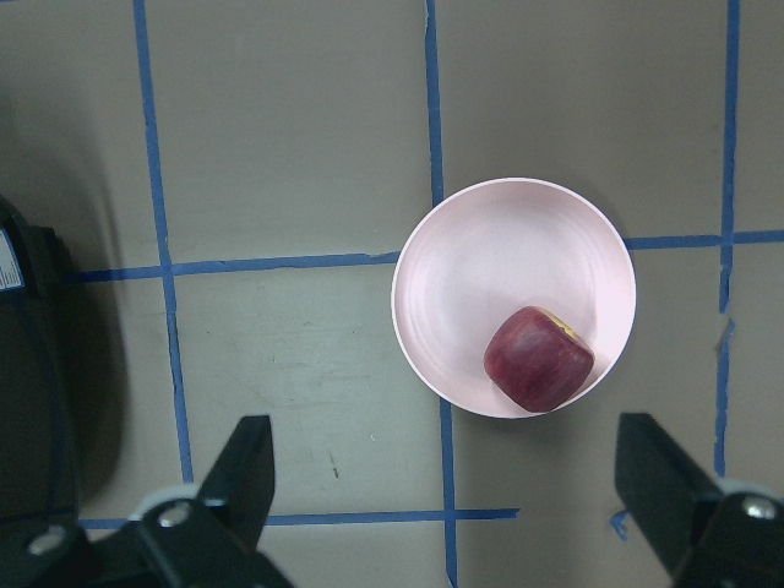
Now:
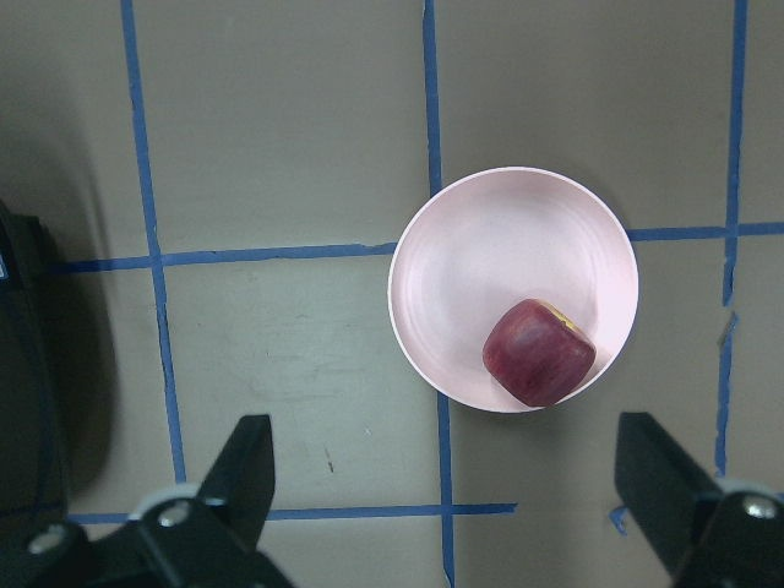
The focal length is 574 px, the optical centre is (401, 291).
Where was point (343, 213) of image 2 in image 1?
[348, 224]
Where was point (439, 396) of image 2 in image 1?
[441, 402]
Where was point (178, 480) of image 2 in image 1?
[183, 484]
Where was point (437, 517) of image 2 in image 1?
[441, 522]
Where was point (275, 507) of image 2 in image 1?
[280, 512]
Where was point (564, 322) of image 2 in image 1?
[563, 329]
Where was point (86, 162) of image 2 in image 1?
[99, 175]
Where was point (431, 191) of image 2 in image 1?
[434, 202]
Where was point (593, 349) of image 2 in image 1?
[592, 355]
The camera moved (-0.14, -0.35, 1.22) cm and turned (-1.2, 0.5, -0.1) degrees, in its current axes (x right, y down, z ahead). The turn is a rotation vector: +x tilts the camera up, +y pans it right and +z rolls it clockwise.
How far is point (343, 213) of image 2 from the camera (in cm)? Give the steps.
In image 1: (348, 224)
Lens distortion: small
Without the rotation = (348, 224) rotated by (1.2, -0.5, 0.1) degrees = (343, 212)
Parallax in y = 212 - 213 = -1 px, too small to triangulate
Depth ≈ 47.0 cm
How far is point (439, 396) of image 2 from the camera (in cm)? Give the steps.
In image 1: (441, 402)
Lens distortion: small
Without the rotation = (441, 402) rotated by (1.2, -0.5, 0.1) degrees = (436, 390)
Parallax in y = 390 - 396 = -6 px, too small to triangulate
Depth ≈ 49.3 cm
